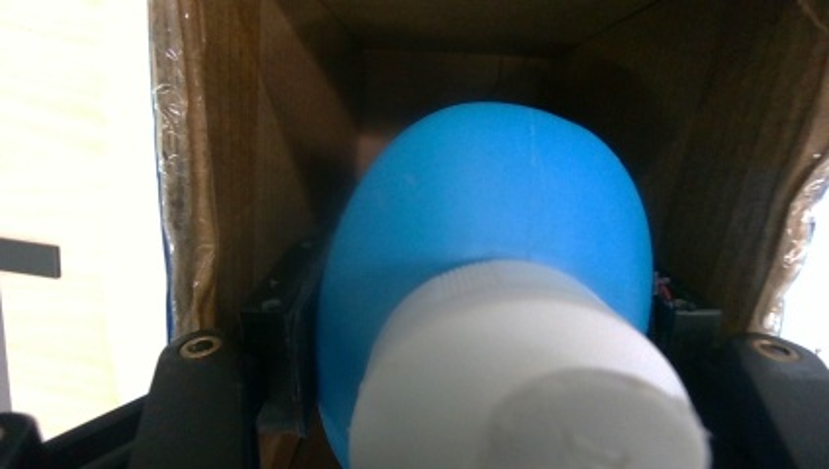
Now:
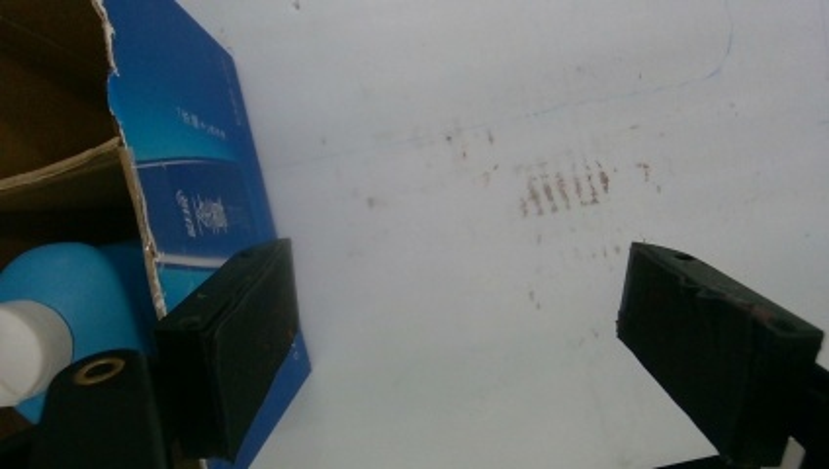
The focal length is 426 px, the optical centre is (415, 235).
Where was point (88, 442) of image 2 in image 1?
on the gripper
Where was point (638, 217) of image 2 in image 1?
out of view
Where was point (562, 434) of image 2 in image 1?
out of view
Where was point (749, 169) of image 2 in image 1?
out of view
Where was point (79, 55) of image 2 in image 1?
out of view
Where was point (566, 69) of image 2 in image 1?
out of view
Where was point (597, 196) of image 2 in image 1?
out of view
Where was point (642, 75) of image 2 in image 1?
out of view
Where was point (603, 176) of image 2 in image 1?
out of view
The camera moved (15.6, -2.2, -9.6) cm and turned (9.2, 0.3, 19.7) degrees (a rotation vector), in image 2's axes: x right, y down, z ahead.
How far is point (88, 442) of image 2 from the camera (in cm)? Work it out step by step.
Same point in image 1: it moves with the camera, so can't triangulate
Depth by eye ≈ 5.0 cm
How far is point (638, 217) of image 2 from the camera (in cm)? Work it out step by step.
Same point in image 1: out of view, so can't triangulate
Depth by eye ≈ 33.0 cm
